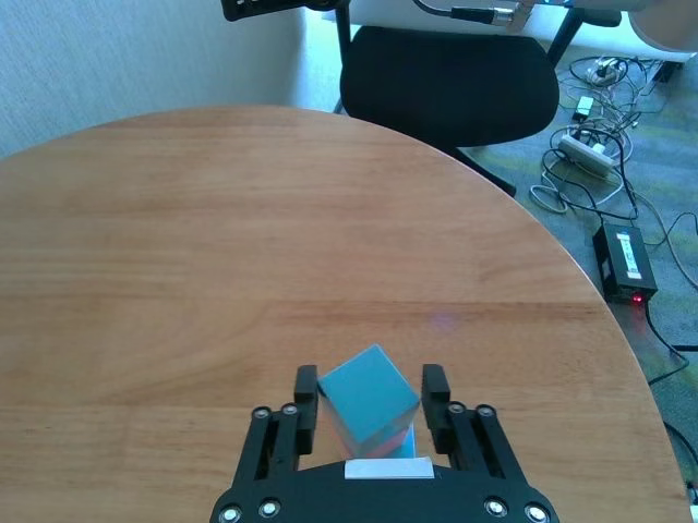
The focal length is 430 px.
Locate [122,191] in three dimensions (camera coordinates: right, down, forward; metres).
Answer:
(-0.191, -0.065, 0.368)

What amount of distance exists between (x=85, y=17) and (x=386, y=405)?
0.579m

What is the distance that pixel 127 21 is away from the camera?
56.2 centimetres

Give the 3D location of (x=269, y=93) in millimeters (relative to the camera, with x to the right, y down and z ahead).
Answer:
(-184, -430, 1060)

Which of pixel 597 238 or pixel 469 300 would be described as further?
pixel 597 238

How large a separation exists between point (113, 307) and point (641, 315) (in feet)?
4.187

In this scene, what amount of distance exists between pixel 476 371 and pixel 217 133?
0.317 meters

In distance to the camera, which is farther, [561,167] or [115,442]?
[561,167]

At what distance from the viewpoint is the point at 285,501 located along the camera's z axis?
0.316 feet

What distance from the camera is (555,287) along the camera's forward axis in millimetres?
306

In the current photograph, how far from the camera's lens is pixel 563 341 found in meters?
0.281

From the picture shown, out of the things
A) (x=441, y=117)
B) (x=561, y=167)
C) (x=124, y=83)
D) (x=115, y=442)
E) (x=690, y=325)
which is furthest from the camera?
(x=561, y=167)

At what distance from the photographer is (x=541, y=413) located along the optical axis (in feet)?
0.831

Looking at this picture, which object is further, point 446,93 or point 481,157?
point 481,157

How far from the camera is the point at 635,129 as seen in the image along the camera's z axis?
161.4cm

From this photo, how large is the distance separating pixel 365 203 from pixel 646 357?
3.482 feet

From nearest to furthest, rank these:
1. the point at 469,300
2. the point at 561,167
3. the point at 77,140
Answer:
the point at 469,300 → the point at 77,140 → the point at 561,167

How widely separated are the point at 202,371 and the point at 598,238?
1320 millimetres

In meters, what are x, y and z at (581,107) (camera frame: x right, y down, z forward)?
(0.922, -0.615, 1.643)

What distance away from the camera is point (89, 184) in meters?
0.373

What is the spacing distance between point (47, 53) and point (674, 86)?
222.6 centimetres

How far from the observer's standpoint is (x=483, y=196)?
359 millimetres

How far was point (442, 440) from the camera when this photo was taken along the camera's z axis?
0.468 ft
